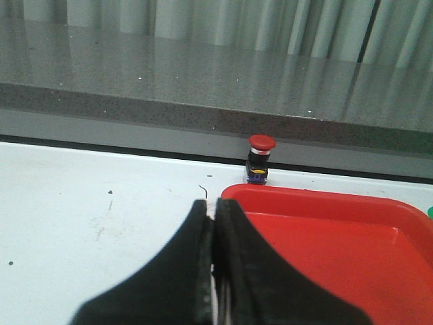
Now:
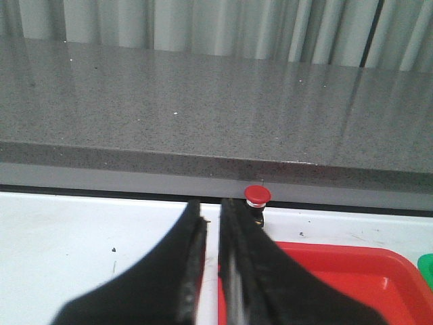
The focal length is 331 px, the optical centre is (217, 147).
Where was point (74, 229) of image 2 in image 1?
[69, 173]
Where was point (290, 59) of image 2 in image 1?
[289, 52]
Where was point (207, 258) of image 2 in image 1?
[208, 204]
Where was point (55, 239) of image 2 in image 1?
[47, 180]
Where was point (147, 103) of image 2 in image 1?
[148, 68]
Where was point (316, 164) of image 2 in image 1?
[321, 119]
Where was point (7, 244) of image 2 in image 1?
out of view
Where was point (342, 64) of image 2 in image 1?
[340, 59]
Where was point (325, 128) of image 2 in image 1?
[328, 97]
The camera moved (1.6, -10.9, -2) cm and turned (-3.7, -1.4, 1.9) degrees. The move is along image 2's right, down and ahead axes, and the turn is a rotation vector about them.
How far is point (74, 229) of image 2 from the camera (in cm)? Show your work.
In image 1: (69, 173)
Lens distortion: small
Corrected for the turn = (69, 173) rotated by (3.7, 1.4, -1.9) degrees = (80, 156)
Parallax in y = 156 − 229 = -73 px
Pixels from centre = 156 − 147 = 9 px
Depth = (focal length × move down − pixels from centre × move ahead) ÷ parallax = (331 × (-10.9) − 9 × (-2)) ÷ (-73) = (-3607.9 − (-18)) ÷ (-73) = -3589.9 ÷ (-73) = 49.2 cm
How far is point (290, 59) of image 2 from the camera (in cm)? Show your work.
In image 1: (289, 52)
Lens distortion: small
Corrected for the turn = (289, 52) rotated by (3.7, 1.4, -1.9) degrees = (296, 25)
Parallax in y = 25 − 59 = -34 px
Pixels from centre = 25 − 147 = -122 px
Depth = (focal length × move down − pixels from centre × move ahead) ÷ parallax = (331 × (-10.9) − (-122) × (-2)) ÷ (-34) = (-3607.9 − 244) ÷ (-34) = -3851.9 ÷ (-34) = 113.3 cm
